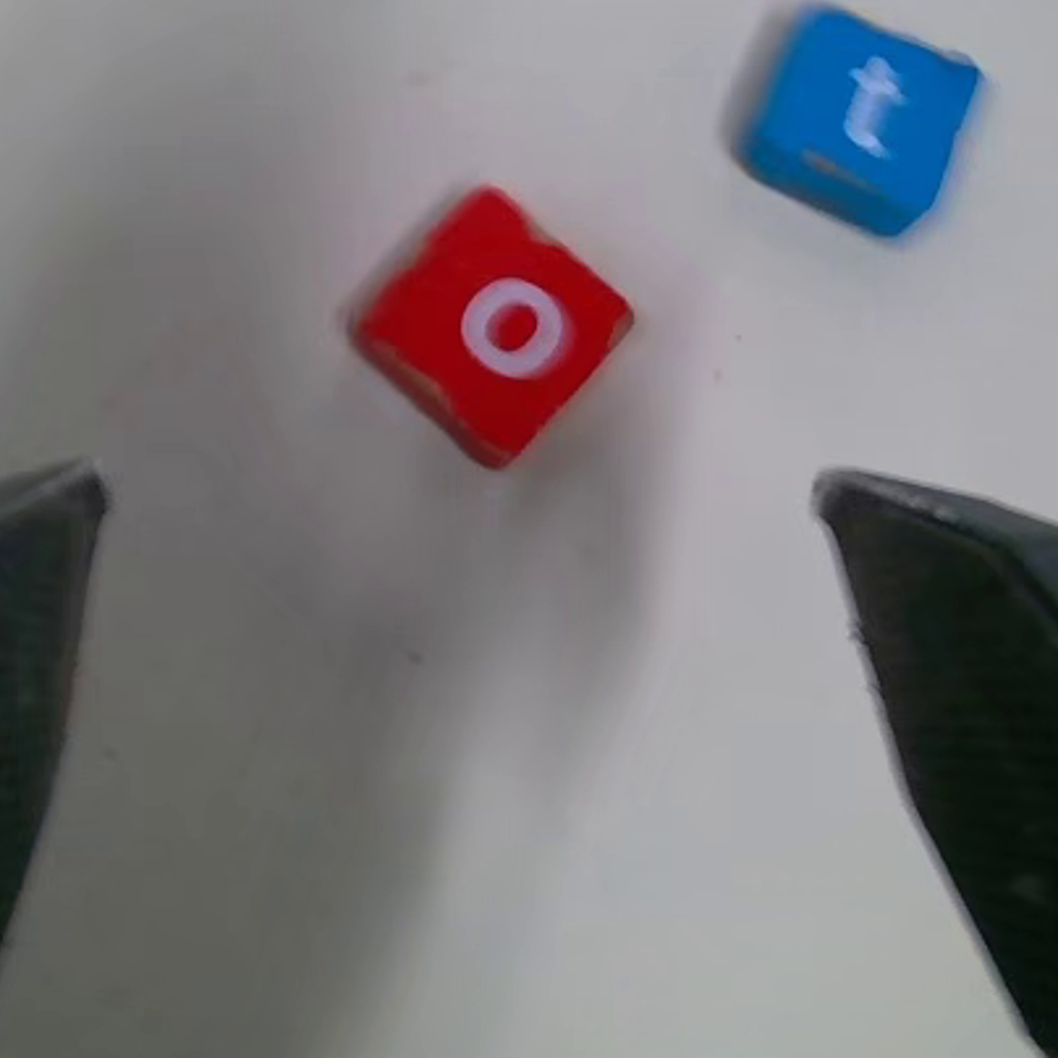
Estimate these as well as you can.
The blue letter block has a width of three centimetres.
The distance from the camera to the blue letter block is sixteen centimetres.
